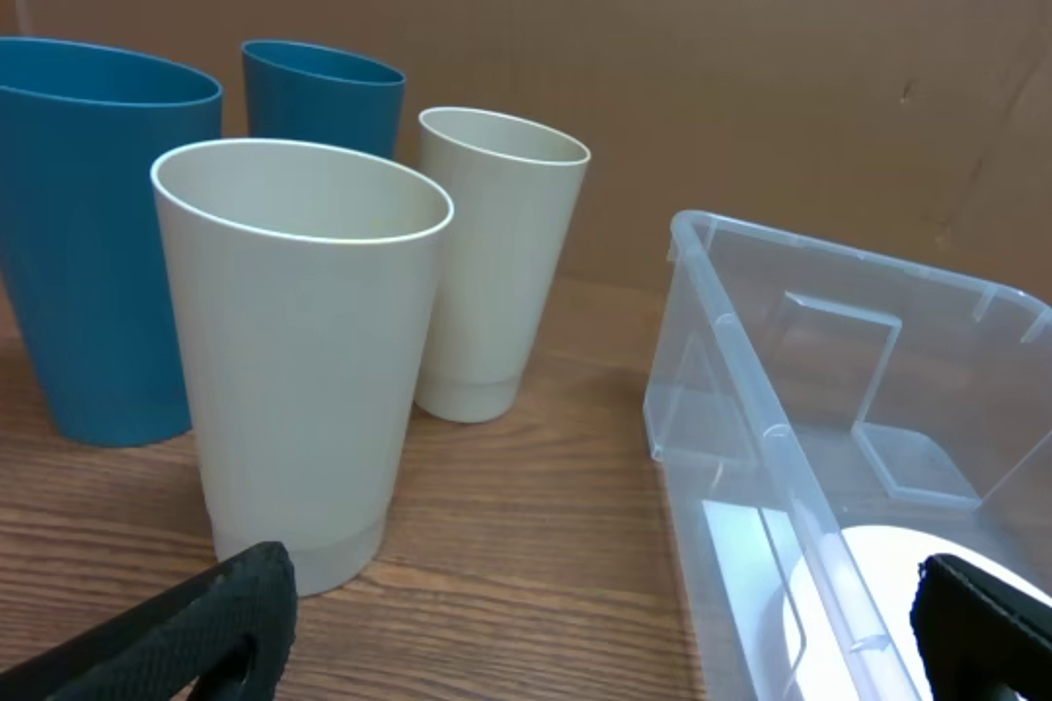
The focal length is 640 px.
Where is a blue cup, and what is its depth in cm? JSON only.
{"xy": [94, 108], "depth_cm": 22.1}
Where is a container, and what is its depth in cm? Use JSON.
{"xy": [895, 419], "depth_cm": 49.2}
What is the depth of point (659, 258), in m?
0.619
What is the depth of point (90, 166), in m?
0.231
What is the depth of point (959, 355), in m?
0.463
